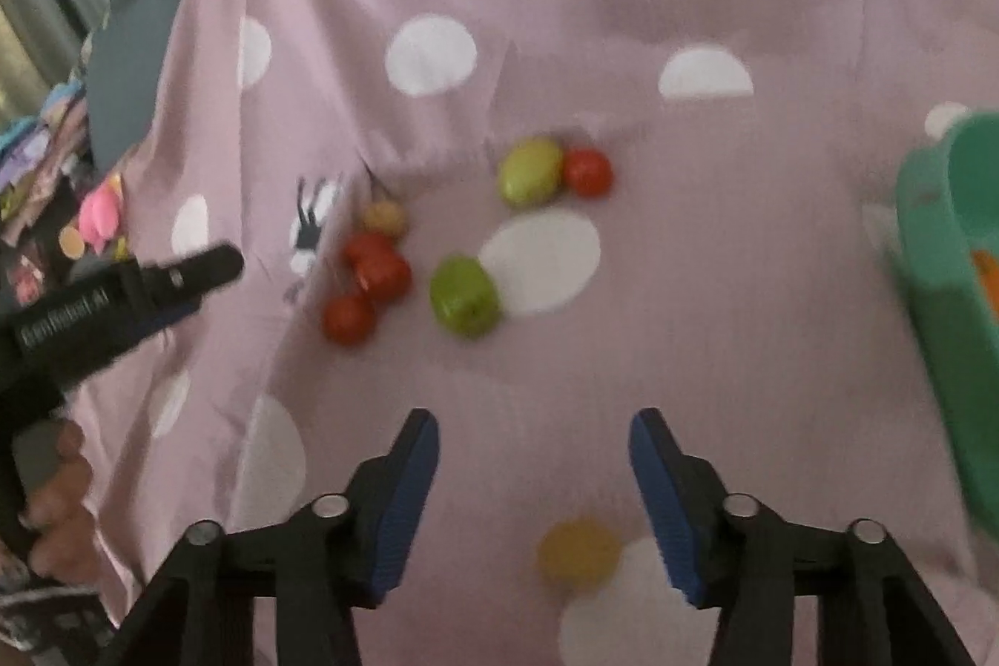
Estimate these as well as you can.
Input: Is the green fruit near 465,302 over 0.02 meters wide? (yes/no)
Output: yes
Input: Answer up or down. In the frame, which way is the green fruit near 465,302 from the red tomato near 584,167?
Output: down
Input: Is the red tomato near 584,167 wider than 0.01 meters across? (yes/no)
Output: yes
